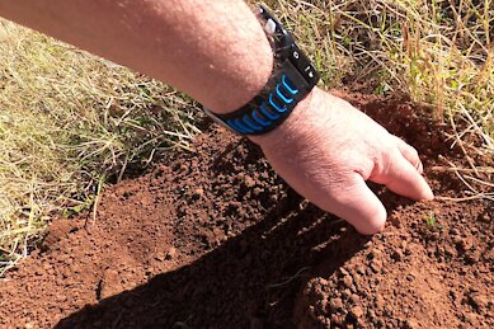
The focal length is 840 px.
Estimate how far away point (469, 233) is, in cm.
74.4
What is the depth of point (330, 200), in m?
0.683
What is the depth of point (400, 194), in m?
0.758
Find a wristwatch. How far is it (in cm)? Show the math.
Position in the image: (277, 85)
Endpoints: (249, 134), (293, 40)
Size in the image = √((293 - 249)² + (134 - 40)²) = 104 px
True size ≈ 8.0 cm
Depth = focal length · true size / size in the image = 840 · 8.0 / 104 = 64.6 cm
